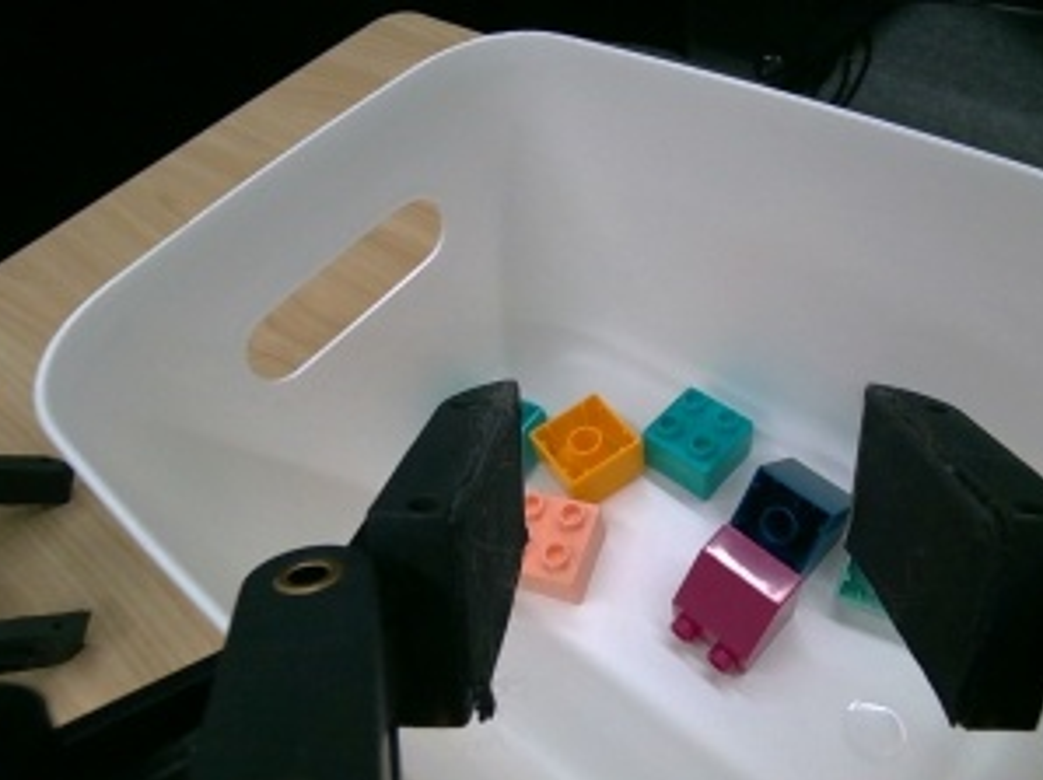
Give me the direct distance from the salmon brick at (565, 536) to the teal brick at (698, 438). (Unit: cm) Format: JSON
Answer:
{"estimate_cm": 6.2}
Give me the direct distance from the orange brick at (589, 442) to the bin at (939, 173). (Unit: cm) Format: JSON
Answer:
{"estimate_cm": 15.8}
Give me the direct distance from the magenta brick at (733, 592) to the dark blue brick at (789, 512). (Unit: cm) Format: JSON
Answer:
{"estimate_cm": 3.8}
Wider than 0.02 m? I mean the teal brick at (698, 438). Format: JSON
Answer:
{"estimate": true}
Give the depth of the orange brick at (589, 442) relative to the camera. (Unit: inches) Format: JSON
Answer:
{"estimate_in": 11.7}
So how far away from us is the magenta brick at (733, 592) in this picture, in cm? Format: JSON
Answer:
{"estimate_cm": 24.4}
